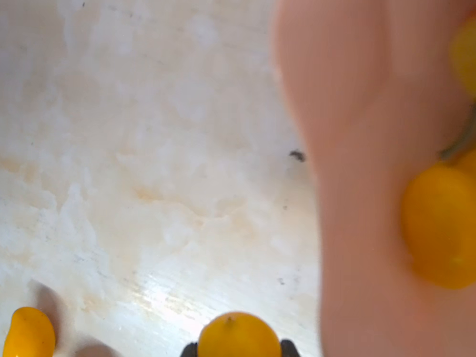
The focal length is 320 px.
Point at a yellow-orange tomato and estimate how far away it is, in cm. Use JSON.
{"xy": [27, 343], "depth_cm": 18.1}
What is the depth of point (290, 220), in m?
0.158
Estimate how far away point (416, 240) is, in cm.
10.9
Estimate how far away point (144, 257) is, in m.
0.180
